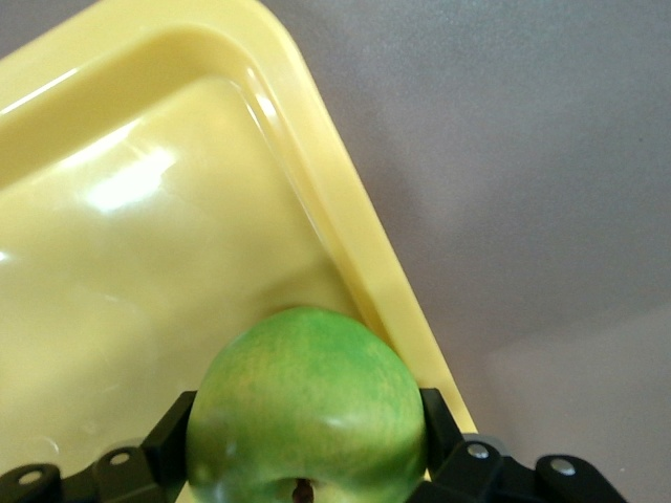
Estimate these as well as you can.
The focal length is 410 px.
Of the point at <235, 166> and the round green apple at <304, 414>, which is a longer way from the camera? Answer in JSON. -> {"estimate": "point at <235, 166>"}
